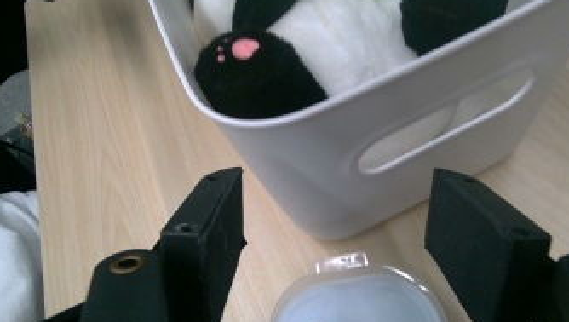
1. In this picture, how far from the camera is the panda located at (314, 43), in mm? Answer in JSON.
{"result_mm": 185}
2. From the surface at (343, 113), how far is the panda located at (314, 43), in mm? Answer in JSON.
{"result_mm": 77}
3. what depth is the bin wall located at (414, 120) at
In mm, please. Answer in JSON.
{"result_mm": 142}
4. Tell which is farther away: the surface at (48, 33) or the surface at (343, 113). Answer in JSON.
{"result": "surface at (48, 33)"}
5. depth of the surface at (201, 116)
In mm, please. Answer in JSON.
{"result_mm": 338}
